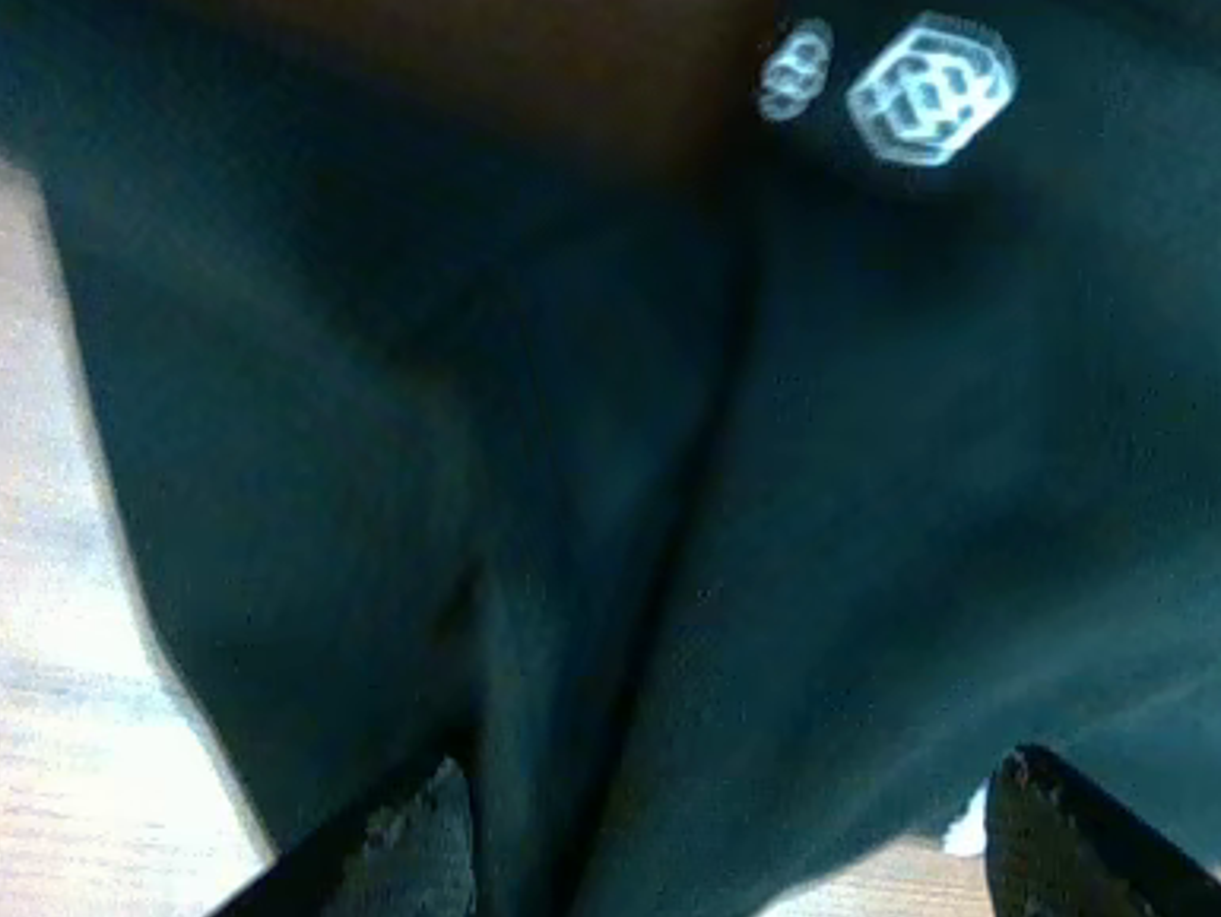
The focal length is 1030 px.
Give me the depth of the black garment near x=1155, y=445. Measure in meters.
0.187 m
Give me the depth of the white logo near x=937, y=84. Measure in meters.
0.158 m
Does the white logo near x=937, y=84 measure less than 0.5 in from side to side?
no
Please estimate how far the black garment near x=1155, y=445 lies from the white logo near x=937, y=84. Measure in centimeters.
7.8 cm
